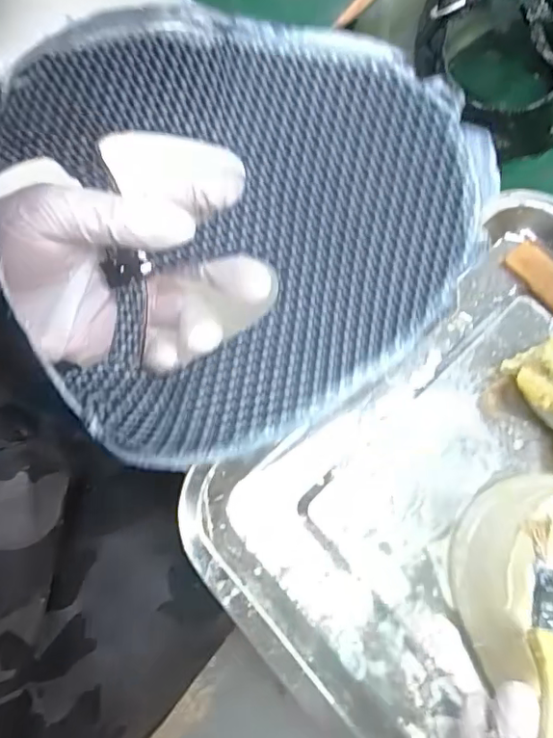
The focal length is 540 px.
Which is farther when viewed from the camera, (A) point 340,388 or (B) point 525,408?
(B) point 525,408

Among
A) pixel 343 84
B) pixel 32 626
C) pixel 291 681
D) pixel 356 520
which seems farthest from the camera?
pixel 32 626

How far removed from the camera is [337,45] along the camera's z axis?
0.201 meters

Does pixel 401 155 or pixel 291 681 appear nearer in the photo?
pixel 401 155

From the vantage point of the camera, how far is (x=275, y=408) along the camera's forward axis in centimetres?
21.4

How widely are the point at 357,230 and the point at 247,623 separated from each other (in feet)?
0.599

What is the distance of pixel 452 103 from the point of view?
0.199 meters

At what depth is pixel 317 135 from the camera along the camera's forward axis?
212mm

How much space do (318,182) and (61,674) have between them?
0.336 meters

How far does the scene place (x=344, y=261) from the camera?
22.4 centimetres

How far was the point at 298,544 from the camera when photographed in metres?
0.292

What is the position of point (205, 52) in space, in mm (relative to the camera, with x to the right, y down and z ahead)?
(-27, -126, 197)

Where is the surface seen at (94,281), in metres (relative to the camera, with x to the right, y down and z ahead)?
(-0.079, -0.041, 0.234)

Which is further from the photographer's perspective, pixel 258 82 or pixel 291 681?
pixel 291 681

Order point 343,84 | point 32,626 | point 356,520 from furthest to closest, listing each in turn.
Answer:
1. point 32,626
2. point 356,520
3. point 343,84

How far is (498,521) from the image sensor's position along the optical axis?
10.96 inches

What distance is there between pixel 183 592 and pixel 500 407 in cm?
25.1

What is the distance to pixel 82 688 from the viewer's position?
367mm

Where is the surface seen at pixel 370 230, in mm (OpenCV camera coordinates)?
(39, -60, 219)

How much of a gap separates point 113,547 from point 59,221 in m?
0.268

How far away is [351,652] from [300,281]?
7.07 inches

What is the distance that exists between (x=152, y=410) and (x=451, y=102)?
0.166 meters

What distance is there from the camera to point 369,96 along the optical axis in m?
0.205
